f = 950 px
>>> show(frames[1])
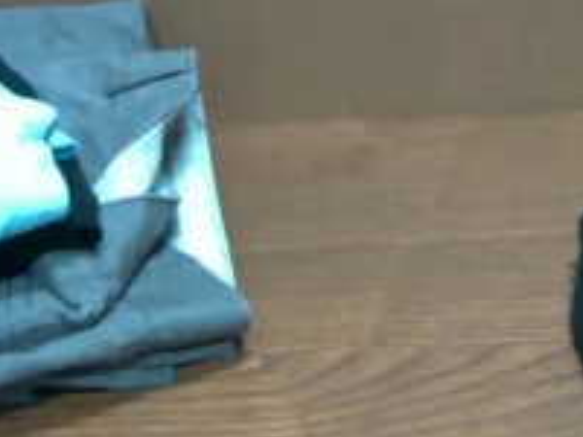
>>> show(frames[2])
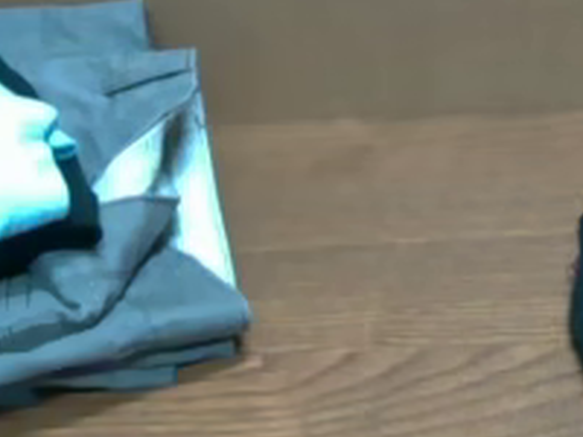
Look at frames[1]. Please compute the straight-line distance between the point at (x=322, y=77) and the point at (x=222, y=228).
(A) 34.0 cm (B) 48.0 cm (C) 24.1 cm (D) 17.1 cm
(D) 17.1 cm

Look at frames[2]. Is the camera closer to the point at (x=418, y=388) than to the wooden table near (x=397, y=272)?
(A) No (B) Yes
(B) Yes

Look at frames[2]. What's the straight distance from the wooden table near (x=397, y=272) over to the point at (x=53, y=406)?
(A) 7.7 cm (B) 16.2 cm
(B) 16.2 cm

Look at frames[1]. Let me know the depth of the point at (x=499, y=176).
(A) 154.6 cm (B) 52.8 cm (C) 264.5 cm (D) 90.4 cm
(B) 52.8 cm

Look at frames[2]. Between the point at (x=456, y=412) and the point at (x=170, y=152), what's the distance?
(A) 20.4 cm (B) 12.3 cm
(A) 20.4 cm

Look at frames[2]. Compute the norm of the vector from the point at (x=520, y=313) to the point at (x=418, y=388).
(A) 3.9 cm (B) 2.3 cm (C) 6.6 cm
(C) 6.6 cm

